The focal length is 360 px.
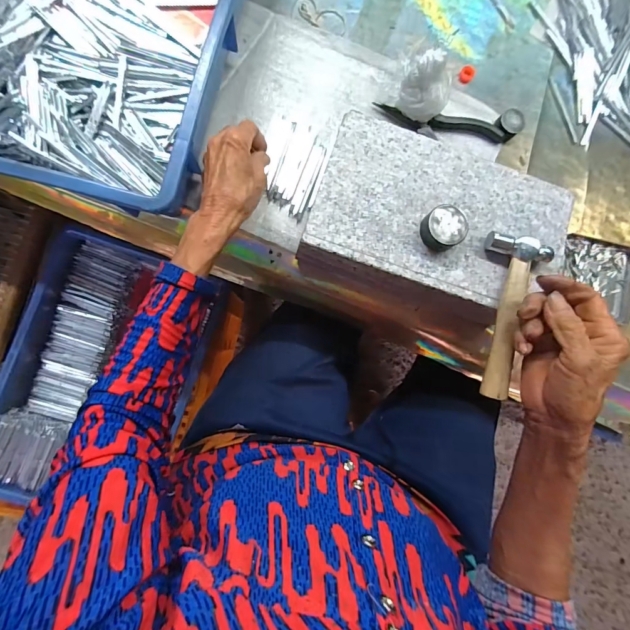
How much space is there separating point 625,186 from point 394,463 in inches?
18.02

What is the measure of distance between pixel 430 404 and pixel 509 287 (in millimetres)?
229

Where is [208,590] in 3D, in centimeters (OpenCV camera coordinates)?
(-5.6, 14.6, 18.9)

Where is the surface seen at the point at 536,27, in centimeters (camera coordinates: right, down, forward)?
(29.0, -37.6, 46.6)

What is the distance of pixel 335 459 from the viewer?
0.36 metres

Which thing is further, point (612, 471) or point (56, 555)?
point (612, 471)

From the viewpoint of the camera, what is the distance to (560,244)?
349 millimetres

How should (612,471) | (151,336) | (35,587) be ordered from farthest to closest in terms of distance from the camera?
(612,471), (151,336), (35,587)

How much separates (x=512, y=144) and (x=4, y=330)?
32.04 inches

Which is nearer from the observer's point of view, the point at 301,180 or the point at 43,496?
the point at 43,496

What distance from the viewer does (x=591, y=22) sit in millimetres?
463

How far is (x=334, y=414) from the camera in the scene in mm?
438

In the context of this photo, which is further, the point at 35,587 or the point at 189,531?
the point at 189,531

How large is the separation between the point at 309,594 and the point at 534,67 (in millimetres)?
619

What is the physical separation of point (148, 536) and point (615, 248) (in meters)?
0.57

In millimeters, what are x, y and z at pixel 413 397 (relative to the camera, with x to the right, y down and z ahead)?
(141, 118, 510)

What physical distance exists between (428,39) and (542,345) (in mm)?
401

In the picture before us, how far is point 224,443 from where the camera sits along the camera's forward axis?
39.6 cm

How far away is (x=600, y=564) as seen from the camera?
3.112 ft

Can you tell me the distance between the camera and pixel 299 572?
0.23m

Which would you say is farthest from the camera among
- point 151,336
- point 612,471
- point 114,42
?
point 612,471

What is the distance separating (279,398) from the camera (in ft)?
1.35

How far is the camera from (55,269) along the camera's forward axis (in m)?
0.59
